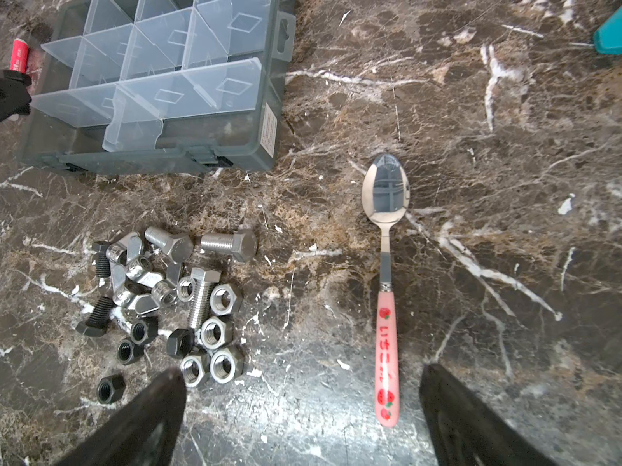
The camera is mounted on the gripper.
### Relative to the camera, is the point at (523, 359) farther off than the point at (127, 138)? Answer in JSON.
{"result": false}

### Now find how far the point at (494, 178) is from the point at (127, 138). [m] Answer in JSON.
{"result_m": 0.322}

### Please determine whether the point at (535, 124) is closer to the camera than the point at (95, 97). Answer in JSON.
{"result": true}

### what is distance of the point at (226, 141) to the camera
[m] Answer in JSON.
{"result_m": 0.266}

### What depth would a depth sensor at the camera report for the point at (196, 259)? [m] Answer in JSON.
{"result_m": 0.250}

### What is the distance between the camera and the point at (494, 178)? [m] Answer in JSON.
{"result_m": 0.192}

